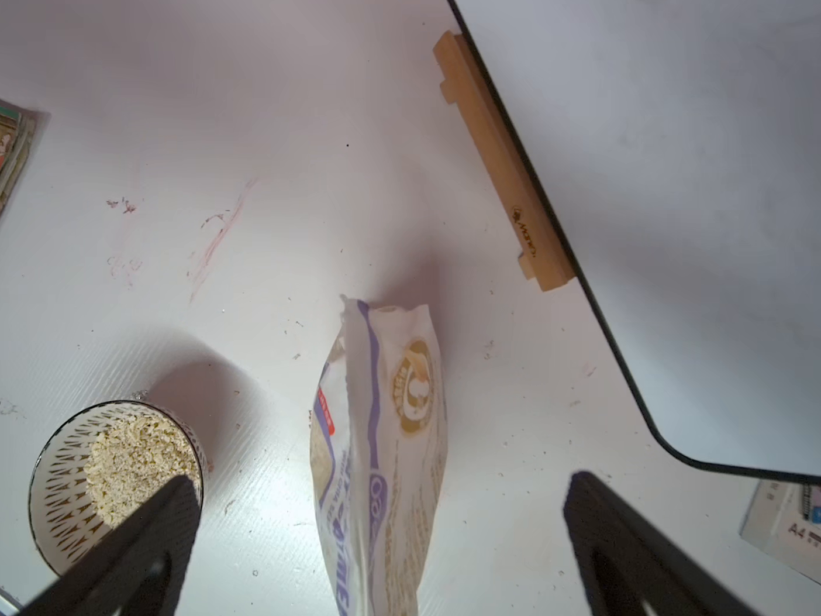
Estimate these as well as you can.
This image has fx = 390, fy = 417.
Q: is the bowl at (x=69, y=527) more right than the gripper fingers
Write 1 for yes and 0 for no.
A: 0
Q: is the wooden stand at (x=544, y=261) more right than the gripper fingers
Write 1 for yes and 0 for no.
A: 1
Q: Up or down, and how much, to bring the fingers in line with the bowl in the wrist camera picture? Measure in centimetres. Just the number. Positive means up.
A: -17.7
